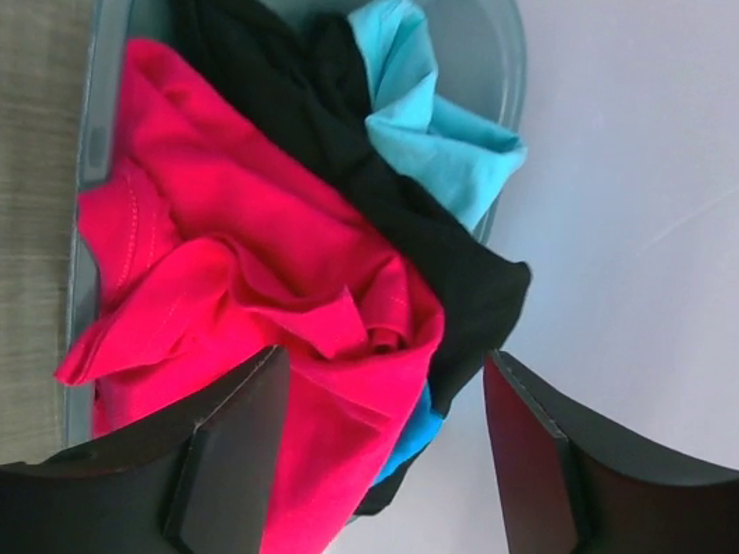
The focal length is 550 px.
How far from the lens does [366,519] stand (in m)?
0.457

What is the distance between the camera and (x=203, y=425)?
0.084 metres

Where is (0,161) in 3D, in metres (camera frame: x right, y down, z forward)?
(-0.162, -0.051, 0.246)

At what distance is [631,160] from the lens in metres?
0.297

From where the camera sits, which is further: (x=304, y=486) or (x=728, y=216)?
(x=728, y=216)

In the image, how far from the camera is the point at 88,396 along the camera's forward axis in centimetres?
22.6

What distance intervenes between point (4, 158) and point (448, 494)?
0.336 m

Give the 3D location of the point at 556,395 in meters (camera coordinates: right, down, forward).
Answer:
(0.035, 0.022, 0.101)

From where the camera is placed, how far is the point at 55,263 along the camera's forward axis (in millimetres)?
275

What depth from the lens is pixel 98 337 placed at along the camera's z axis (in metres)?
0.211

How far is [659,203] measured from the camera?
288 millimetres

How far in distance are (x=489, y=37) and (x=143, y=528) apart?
317 mm

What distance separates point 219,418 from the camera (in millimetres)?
88

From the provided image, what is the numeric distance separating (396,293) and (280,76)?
10.7 centimetres

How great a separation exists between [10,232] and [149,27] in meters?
0.114

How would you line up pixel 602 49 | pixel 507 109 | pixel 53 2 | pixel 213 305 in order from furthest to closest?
pixel 507 109 > pixel 602 49 > pixel 53 2 > pixel 213 305

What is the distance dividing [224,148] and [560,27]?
22.2 centimetres

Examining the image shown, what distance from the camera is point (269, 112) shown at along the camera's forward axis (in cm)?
23.4

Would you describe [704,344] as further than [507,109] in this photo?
No

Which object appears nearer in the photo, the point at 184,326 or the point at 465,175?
the point at 184,326

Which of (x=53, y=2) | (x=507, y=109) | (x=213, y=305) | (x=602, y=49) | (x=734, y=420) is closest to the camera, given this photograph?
(x=213, y=305)

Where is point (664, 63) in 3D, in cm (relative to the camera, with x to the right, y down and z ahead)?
(15.7, -11.4, 28.5)

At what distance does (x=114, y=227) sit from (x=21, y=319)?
0.115 meters
